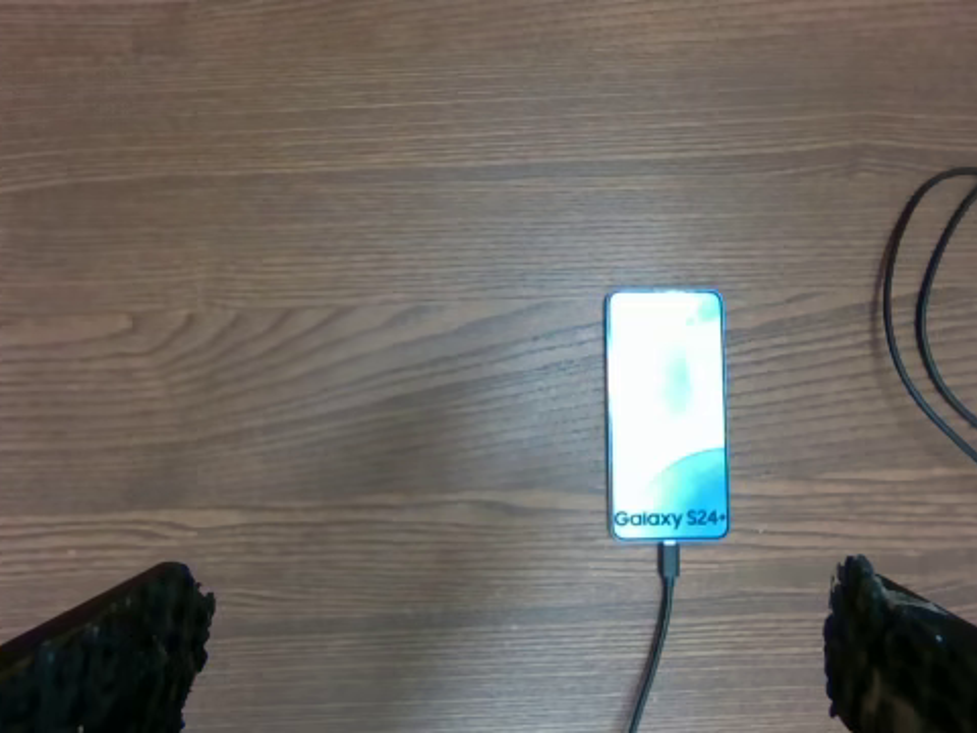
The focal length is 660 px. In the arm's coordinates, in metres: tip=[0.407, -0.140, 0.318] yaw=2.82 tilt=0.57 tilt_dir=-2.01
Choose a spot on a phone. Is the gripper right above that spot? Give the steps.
Phone: at (666, 324)
Spot straight below the gripper: (483, 479)
Offset right in the picture: about 0.114 m
Offset up in the picture: about 0.099 m
Picture right, in the arm's axes = (cos(yaw), sin(yaw)) = (cos(2.82), sin(2.82)) = (-0.949, 0.316)
Picture up, in the arm's axes = (-sin(yaw), cos(yaw)) = (-0.316, -0.949)
Move = offset right * picture right + offset up * picture up = 0.114 * (-0.949, 0.316) + 0.099 * (-0.316, -0.949) = (-0.139, -0.058) m
Target = tip + move = (0.407, -0.140) + (-0.139, -0.058) = (0.268, -0.198) m
Length of the move = sqrt((-0.139)^2 + (-0.058)^2) = 0.151 m
Lined up (within 0.02 m)? 0.151 >= 0.02, so no
